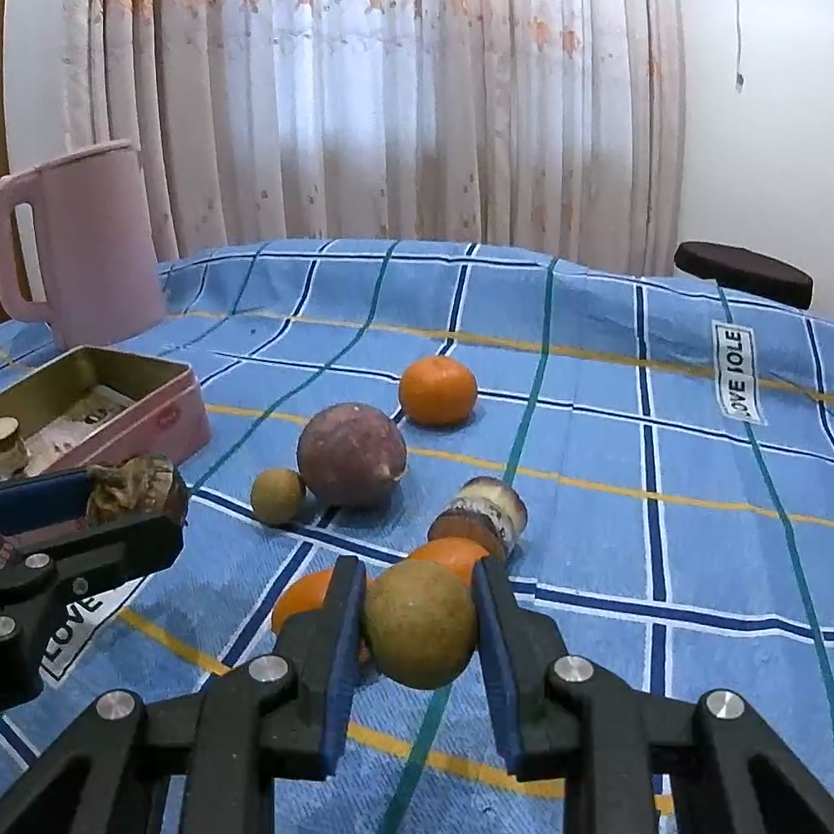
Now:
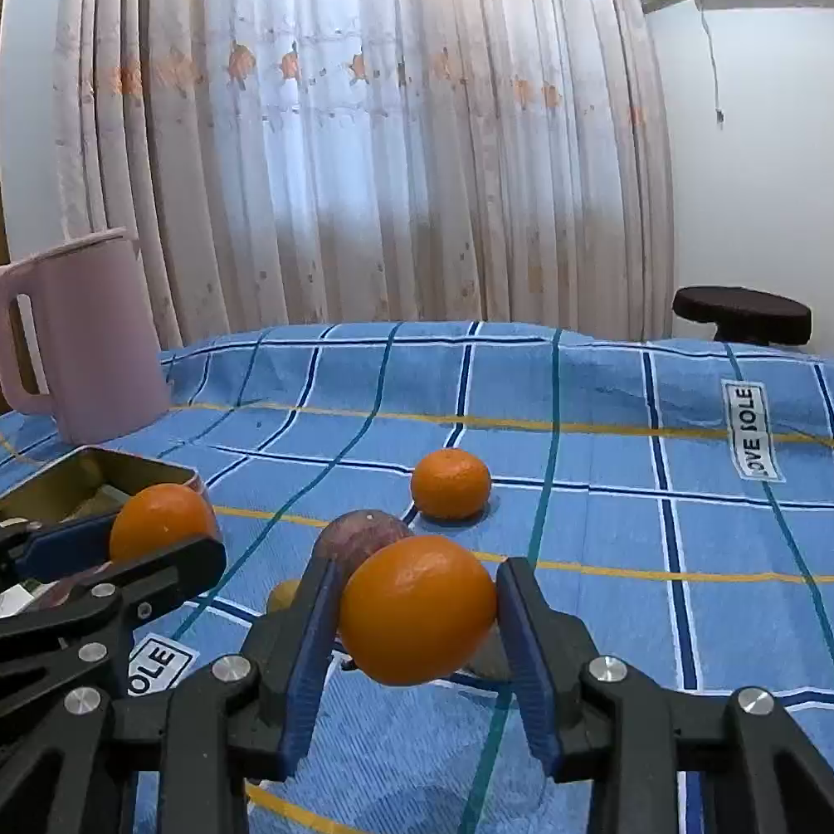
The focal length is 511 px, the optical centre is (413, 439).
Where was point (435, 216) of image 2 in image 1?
[441, 147]
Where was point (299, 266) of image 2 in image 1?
[302, 188]
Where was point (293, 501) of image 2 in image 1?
[282, 401]
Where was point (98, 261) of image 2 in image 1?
[101, 171]
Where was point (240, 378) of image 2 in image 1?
[236, 288]
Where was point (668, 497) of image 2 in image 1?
[650, 423]
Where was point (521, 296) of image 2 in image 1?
[523, 232]
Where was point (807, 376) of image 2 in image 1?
[797, 328]
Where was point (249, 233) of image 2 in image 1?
[253, 153]
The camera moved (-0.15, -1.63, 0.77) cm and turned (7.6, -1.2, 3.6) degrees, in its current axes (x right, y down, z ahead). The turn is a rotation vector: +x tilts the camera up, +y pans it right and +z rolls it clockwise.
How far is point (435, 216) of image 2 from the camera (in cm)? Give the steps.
In image 1: (441, 147)
Lens distortion: too large to triangulate
Estimated depth ≈ 138.9 cm
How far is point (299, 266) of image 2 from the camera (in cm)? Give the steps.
In image 1: (302, 188)
Lens distortion: too large to triangulate
Estimated depth ≈ 121.6 cm
